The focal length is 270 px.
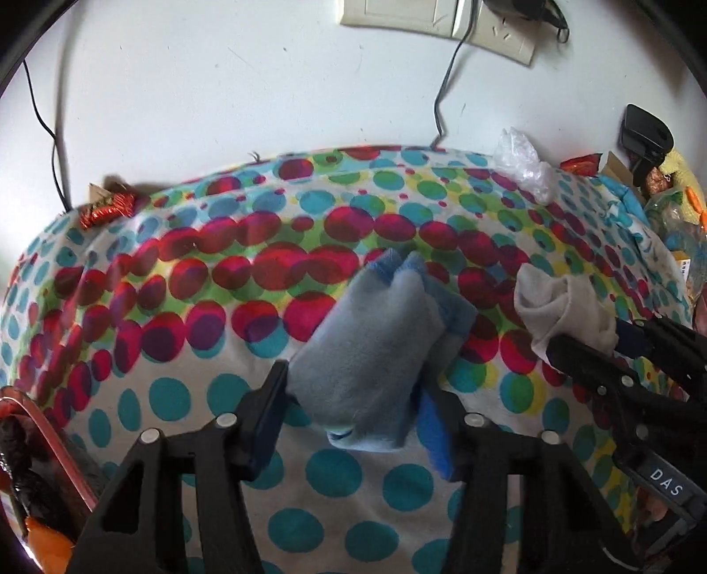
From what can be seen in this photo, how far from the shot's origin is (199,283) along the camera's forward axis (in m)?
0.144

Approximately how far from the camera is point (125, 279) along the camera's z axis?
0.142m

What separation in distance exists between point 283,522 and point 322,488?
1.04 inches

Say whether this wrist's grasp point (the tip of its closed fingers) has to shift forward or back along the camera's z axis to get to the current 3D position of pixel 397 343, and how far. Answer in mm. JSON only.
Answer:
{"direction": "back", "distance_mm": 33}

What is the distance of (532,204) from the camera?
202mm

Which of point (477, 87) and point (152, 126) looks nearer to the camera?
point (152, 126)

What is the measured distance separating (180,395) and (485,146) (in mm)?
333

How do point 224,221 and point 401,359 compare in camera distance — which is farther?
point 224,221

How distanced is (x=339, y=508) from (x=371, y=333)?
82 millimetres

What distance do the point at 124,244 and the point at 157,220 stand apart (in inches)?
1.41

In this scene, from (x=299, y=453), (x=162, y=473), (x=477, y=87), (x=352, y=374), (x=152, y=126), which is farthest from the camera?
(x=477, y=87)

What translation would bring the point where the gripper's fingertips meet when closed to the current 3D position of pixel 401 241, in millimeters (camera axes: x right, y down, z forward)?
(31, -71, 35)

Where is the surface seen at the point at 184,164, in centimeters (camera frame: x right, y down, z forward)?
(-14.8, -11.9, 18.4)

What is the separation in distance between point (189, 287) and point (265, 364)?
7.0cm

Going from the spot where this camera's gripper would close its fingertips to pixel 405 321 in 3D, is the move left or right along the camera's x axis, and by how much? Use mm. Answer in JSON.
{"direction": "right", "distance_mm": 21}

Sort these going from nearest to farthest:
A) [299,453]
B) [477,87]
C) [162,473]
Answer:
[162,473] < [299,453] < [477,87]

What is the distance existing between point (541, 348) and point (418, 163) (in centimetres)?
17.6

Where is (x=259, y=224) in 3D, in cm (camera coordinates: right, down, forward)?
(-6.2, -5.0, 16.9)

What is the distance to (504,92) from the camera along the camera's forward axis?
170 millimetres

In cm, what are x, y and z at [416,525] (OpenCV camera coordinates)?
(3.0, 10.5, 9.1)

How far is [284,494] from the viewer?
9.7 centimetres

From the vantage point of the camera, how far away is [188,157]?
0.590 ft

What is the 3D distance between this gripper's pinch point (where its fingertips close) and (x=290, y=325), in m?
0.039

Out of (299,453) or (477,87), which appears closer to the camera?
(299,453)

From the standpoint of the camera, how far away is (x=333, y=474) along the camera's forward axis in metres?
0.103

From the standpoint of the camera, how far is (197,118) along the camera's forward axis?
152 mm

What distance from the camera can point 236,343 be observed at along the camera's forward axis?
129mm
